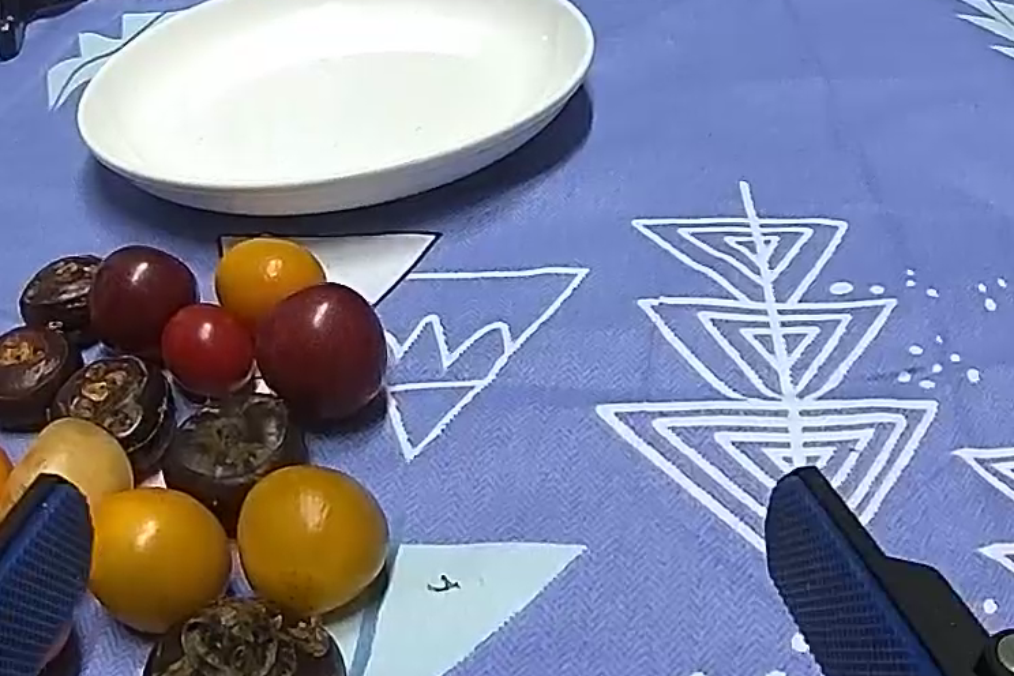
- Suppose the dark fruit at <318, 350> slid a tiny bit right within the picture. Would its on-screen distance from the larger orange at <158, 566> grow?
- yes
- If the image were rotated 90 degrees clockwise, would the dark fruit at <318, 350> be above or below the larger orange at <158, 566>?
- below
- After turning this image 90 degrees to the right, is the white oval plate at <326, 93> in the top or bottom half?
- top
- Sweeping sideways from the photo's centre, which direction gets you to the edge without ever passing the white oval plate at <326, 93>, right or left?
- right
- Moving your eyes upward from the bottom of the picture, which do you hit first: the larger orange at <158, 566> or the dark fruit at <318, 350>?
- the larger orange
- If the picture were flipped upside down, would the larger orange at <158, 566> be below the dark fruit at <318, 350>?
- no
